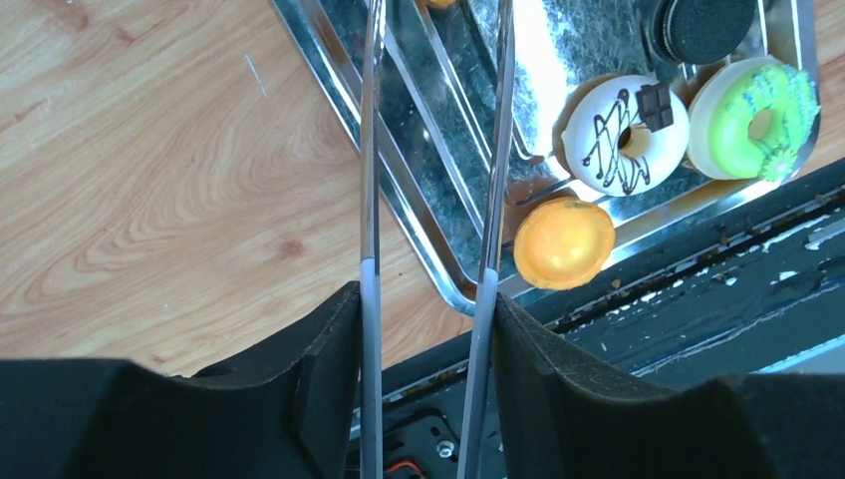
- Turn the image a quarter turn anticlockwise: which of the green donut located at (762, 118) or the orange tart is then nearer the left-hand edge?
- the green donut
- Someone behind the camera has a finger on the green donut located at (762, 118). Should I tell them to slide it right or left to reach the orange tart?
- left
- With the photo rotated by one half turn, is the green donut located at (762, 118) to the left or right of the orange tart?
- left
- A graduated filter darkens the photo progressively toward its top edge. Which of the orange tart or the green donut located at (762, 118) gets darkened more?
- the green donut
